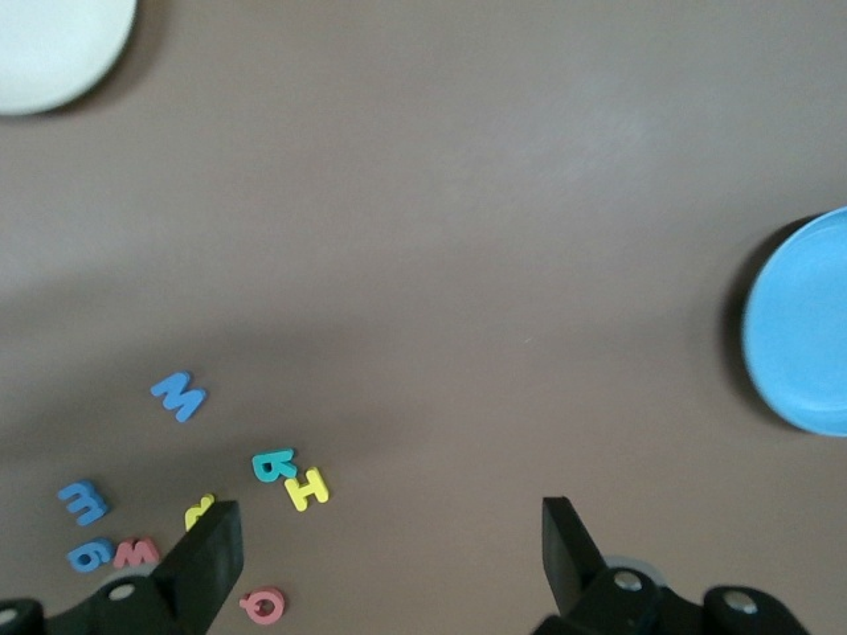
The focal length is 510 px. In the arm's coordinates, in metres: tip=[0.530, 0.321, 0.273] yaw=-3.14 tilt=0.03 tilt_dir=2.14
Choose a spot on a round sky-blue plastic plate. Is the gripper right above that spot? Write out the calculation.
Round sky-blue plastic plate: at (796, 316)
Where the gripper would land: (406, 345)
Error right in the picture ≈ 0.341 m
Error up in the picture ≈ 0.018 m
Picture right, in the arm's axes = (cos(yaw), sin(yaw)) = (cos(-3.14), sin(-3.14)) = (-1.000, -0.002)
Picture up, in the arm's axes = (-sin(yaw), cos(yaw)) = (0.002, -1.000)
Move = error right × picture right + error up × picture up = 0.341 × (-1.000, -0.002) + 0.018 × (0.002, -1.000) = (-0.341, -0.019) m
Goal = tip + move = (0.530, 0.321) + (-0.341, -0.019) = (0.189, 0.302) m
Length of the move = √((-0.341)² + (-0.019)²) = 0.342 m
Lined up (within 0.02 m)? 0.342 ≥ 0.02, so no
